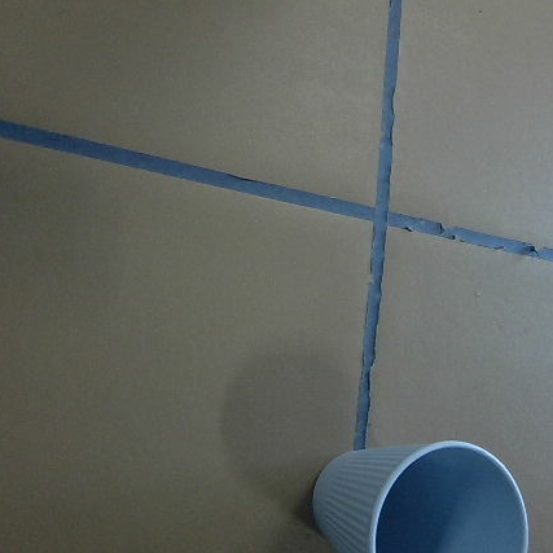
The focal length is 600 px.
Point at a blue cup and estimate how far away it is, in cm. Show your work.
Position in the image: (446, 519)
Endpoints: (315, 512), (525, 512)
Size in pixels = 525 − 315 = 210 px
Physical size ≈ 11.6 cm
Distance from the camera = focal length × physical size / size in pixels = 600 × 11.6 / 210 = 33.1 cm
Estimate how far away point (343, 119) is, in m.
0.410
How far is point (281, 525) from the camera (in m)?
0.348
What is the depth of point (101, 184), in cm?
34.2
